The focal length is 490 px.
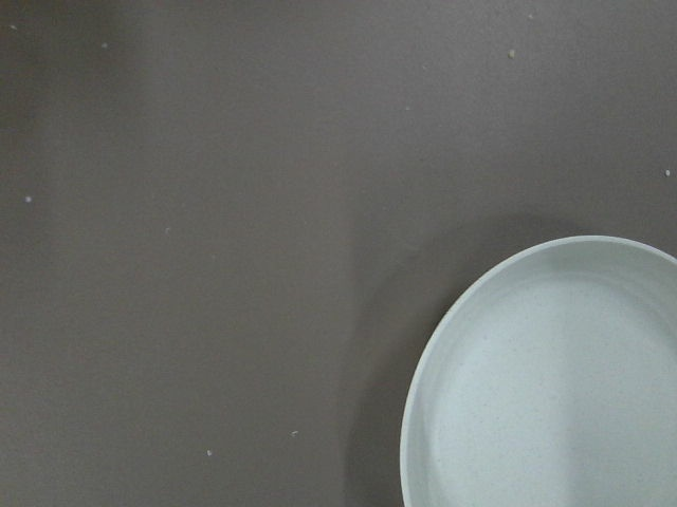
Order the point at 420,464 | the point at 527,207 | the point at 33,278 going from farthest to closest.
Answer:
the point at 527,207
the point at 420,464
the point at 33,278

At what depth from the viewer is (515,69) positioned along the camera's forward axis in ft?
0.78

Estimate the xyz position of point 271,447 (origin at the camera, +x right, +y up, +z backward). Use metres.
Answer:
(-0.028, -0.080, -0.207)

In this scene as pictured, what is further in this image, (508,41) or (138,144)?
(508,41)

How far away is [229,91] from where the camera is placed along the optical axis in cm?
21.0

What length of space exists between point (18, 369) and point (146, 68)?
0.428ft

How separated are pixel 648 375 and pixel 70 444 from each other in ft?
0.87

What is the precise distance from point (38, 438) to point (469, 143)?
0.722 ft

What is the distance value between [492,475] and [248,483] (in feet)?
0.36

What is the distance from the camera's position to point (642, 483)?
241mm

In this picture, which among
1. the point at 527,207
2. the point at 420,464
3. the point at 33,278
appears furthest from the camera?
the point at 527,207

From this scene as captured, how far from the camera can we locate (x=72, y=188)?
0.20m

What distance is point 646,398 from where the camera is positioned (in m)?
0.24

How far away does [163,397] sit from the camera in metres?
0.20

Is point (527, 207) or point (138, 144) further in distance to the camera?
point (527, 207)

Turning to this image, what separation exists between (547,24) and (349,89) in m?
0.11

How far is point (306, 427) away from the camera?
21.0cm

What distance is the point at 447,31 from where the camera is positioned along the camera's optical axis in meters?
0.23

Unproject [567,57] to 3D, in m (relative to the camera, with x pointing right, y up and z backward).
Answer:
(0.113, 0.098, -0.242)

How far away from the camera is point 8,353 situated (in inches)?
7.45

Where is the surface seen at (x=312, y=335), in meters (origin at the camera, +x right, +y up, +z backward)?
(-0.011, -0.034, -0.212)

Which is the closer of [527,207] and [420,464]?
[420,464]

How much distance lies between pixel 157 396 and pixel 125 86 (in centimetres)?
12.8
